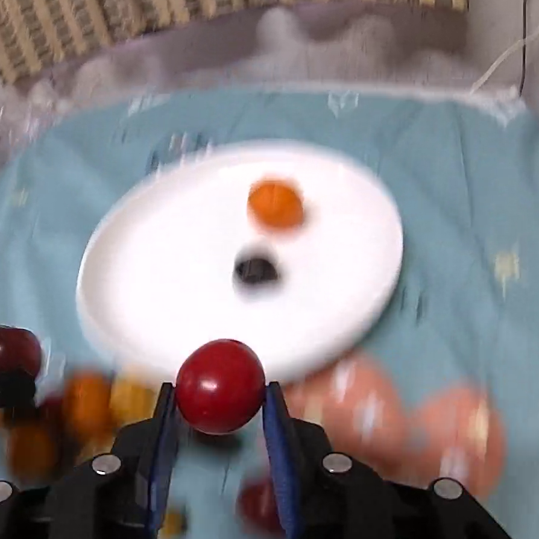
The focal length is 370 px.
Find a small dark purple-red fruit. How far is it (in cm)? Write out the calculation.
Position in the image: (219, 386)
Edge pixels: (196, 350), (245, 424)
Size in the image = √((245 − 196)² + (424 − 350)²) = 89 px
True size ≈ 2.9 cm
Distance = focal length × true size ÷ size in the image = 370 × 2.9 ÷ 89 = 12.1 cm
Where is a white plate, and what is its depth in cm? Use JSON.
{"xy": [159, 291], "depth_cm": 30.1}
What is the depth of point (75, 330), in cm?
30.3
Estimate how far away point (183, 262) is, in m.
0.315
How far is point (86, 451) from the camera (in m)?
0.213
